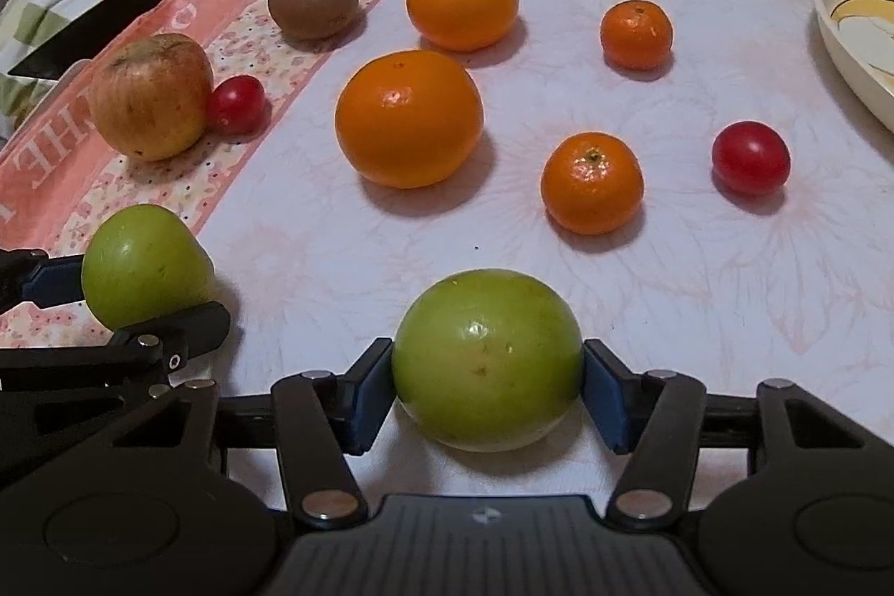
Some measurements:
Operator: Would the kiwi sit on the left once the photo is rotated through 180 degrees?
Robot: no
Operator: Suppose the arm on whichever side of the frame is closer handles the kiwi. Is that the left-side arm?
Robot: yes
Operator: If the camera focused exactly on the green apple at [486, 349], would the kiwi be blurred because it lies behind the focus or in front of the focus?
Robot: behind the focus
